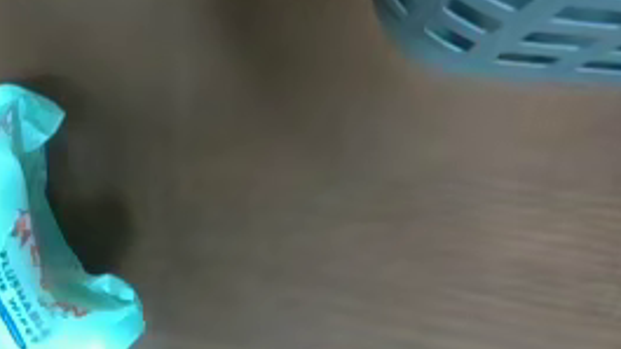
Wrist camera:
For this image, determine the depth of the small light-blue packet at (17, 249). around 23.8 cm
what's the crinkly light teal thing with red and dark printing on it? a pack of flushable wipes
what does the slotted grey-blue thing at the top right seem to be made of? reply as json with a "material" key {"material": "plastic"}
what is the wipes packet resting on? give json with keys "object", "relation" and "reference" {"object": "wipes packet", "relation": "on", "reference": "brown wood-look surface"}
